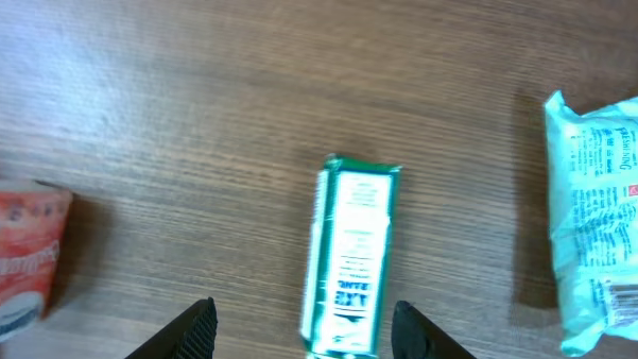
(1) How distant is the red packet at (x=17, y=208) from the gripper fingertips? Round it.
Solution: 14 cm
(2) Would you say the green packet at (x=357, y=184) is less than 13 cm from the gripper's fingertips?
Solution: yes
